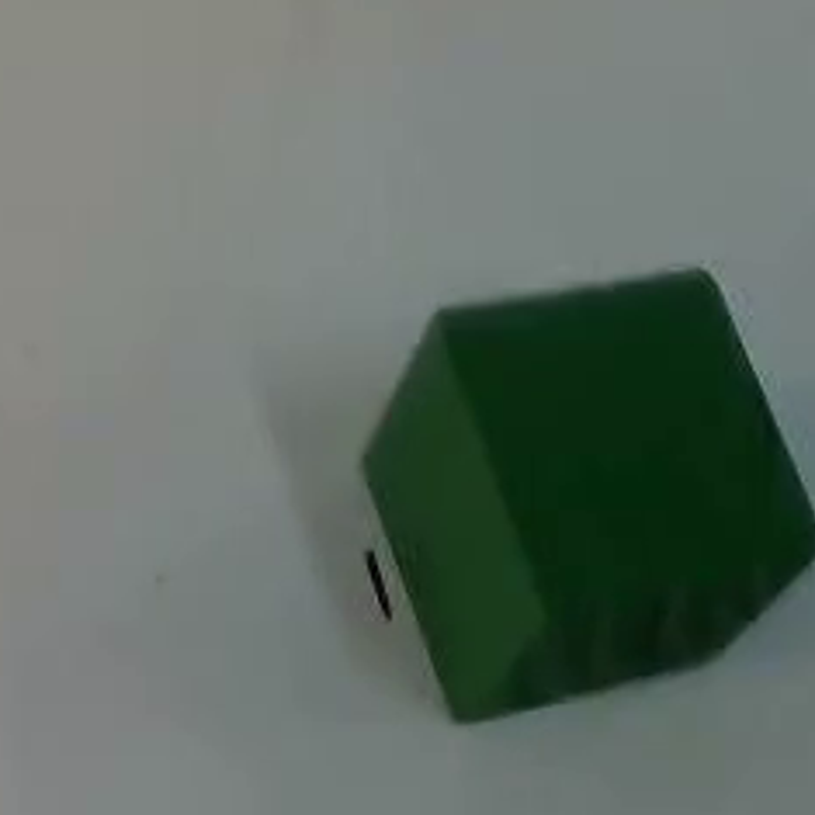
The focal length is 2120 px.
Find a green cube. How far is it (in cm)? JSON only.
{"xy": [587, 494], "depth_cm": 31.7}
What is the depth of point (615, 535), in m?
0.32
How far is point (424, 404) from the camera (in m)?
0.33
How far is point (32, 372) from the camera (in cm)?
35.2
